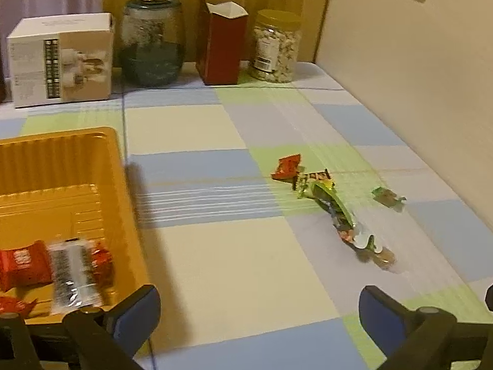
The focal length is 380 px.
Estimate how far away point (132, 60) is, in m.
0.635
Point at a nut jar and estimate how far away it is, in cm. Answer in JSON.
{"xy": [277, 30], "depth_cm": 69.3}
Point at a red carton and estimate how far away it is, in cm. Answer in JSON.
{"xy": [221, 23], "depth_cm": 62.3}
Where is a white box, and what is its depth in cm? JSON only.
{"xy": [59, 57], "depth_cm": 53.5}
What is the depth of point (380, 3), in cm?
63.8
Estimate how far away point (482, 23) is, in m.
0.435
